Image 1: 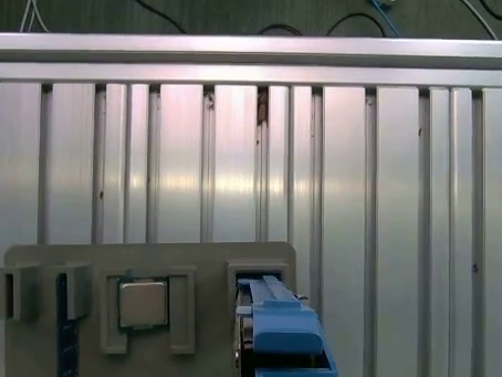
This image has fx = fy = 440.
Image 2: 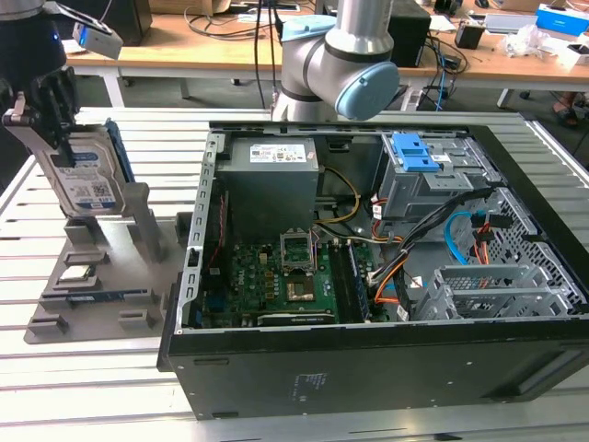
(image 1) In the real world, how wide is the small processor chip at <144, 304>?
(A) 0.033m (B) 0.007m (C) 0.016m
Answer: A
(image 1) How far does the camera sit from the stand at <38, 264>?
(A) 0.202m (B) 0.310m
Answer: B
